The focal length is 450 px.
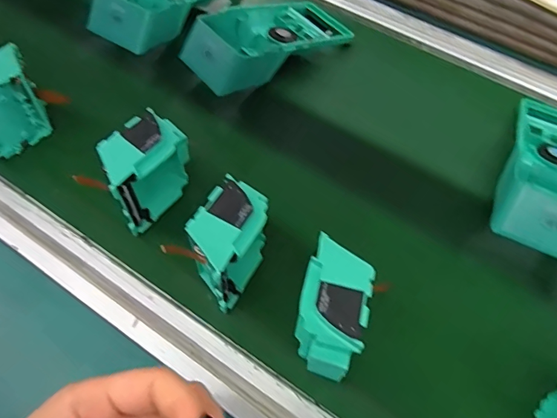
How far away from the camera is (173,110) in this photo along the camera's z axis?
46.5 centimetres

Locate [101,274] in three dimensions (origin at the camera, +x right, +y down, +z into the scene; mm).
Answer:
(-139, 51, 359)

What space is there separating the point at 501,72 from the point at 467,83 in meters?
0.042

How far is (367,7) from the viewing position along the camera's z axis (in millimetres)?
566

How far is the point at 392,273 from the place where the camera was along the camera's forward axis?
392 mm

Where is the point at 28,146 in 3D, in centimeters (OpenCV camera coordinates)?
(-23.8, -6.0, 43.1)

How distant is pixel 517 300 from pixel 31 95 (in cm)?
46.0

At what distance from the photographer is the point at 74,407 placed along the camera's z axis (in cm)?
19.2

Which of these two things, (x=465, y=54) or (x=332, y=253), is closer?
(x=332, y=253)

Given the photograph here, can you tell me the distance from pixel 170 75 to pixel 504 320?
0.399 meters

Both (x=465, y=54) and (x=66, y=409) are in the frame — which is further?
(x=465, y=54)

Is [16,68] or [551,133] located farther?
[551,133]

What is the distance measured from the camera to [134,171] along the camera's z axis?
0.334 metres

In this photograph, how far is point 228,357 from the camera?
1.090 feet

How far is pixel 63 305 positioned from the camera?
1.982 feet

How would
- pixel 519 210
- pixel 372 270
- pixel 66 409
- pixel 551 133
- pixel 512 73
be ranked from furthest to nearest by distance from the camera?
pixel 512 73
pixel 551 133
pixel 519 210
pixel 372 270
pixel 66 409

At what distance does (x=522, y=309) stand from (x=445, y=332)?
67 millimetres

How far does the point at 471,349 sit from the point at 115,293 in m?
0.283

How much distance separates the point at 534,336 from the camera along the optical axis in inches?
14.12

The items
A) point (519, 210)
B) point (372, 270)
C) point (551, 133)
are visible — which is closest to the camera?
point (372, 270)

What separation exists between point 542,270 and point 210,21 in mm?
394

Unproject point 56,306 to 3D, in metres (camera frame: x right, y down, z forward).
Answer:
(-0.292, 0.128, 0.600)

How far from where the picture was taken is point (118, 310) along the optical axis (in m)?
0.349
